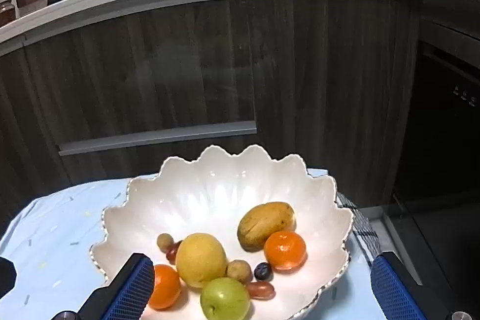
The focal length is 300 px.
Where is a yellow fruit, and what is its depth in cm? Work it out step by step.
Pixel: (201, 262)
Endpoints: (176, 270), (222, 247)
Apparent span = √((222 - 176)² + (270 - 247)²) = 51 px
Real span ≈ 5.3 cm
Depth = focal length · real span / apparent span = 300 · 5.3 / 51 = 31.2 cm
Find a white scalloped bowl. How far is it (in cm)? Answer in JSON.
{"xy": [204, 195], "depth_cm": 42.2}
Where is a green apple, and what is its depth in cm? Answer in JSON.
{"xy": [223, 297], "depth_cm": 25.8}
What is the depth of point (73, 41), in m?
0.583
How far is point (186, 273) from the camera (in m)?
0.286
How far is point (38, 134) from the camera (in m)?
0.707
